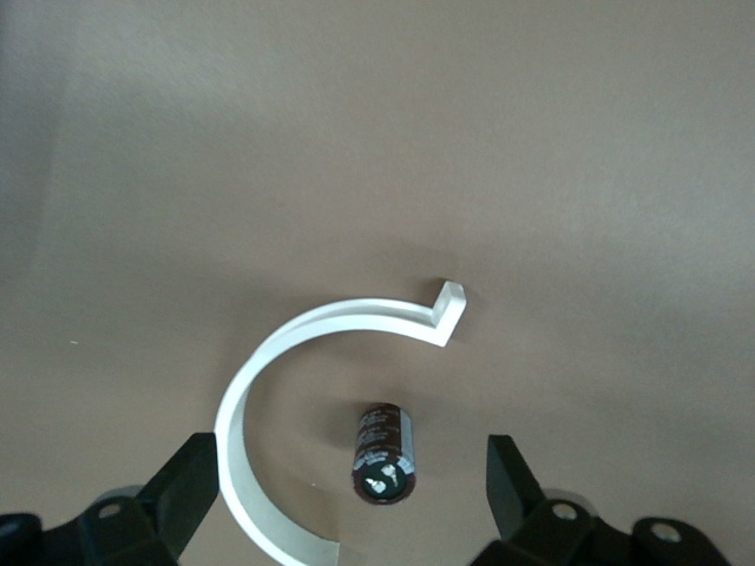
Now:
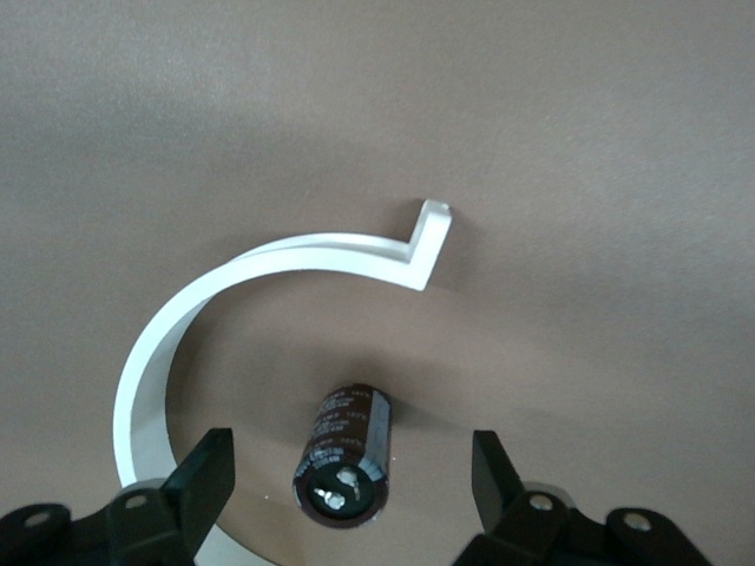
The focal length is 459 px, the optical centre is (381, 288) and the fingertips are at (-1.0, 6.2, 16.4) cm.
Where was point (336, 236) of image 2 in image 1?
[374, 301]
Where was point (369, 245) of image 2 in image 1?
[401, 309]
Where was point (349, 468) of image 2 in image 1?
[390, 465]
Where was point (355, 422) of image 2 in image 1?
[392, 433]
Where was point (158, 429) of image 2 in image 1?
[239, 434]
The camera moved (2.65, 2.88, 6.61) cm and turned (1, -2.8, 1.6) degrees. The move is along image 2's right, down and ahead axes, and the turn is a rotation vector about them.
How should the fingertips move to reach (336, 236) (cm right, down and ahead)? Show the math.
Match in image 1: (374, 301)
Lens distortion: small
Without the rotation = (374, 301) rotated by (-1, 2.8, -1.6) degrees = (397, 309)
Parallax in y = 309 - 236 = 73 px
Pixels from centre = 309 - 288 = 21 px
Depth = (focal length · move down - pixels from centre · move ahead) / parallax = (459 · 2.88 - 21 · 6.61) / 73 = (1321.92 - 138.81) / 73 = 1183.11 / 73 = 16.2 cm
Right of the camera = (x - centre x) · depth / focal length = (336 - 381) · 16.2 / 459 = -1.6 cm
Down from the camera = (y - centre y) · depth / focal length = (236 - 288) · 16.2 / 459 = -1.8 cm
Offset = (right, down, depth) - fingertips = (-1.6, -1.8, 16.2) - (-1.0, 6.2, 16.4) = (-0.6, -8.0, -0.2) cm
Between the fingers? no
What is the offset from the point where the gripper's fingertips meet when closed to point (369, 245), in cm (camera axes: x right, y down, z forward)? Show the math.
Match in image 1: (401, 309)
Lens distortion: small
Without the rotation = (401, 309) rotated by (-1, 2.8, -1.6) degrees = (424, 316)
Parallax in y = 316 - 245 = 71 px
Pixels from centre = 316 - 288 = 28 px
Depth = (focal length · move down - pixels from centre · move ahead) / parallax = (459 · 2.88 - 28 · 6.61) / 71 = (1321.92 - 185.08) / 71 = 1136.84 / 71 = 16.0 cm
Right of the camera = (x - centre x) · depth / focal length = (369 - 381) · 16.0 / 459 = -0.4 cm
Down from the camera = (y - centre y) · depth / focal length = (245 - 288) · 16.0 / 459 = -1.5 cm
Offset = (right, down, depth) - fingertips = (-0.4, -1.5, 16.0) - (-1.0, 6.2, 16.4) = (0.6, -7.7, -0.4) cm
Between the fingers? no
